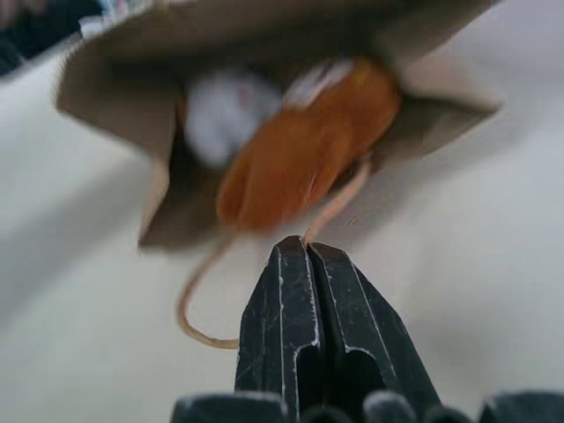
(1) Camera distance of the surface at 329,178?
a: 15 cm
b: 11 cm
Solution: a
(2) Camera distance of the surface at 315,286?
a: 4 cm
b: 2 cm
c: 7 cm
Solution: c
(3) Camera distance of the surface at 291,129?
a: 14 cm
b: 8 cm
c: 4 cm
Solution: a
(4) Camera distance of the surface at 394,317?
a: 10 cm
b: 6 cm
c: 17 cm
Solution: b
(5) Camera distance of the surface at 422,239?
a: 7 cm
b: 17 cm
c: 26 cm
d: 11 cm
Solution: b
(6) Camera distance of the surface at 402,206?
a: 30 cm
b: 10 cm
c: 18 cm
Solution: c
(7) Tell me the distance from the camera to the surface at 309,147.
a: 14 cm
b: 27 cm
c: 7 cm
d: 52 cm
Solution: a
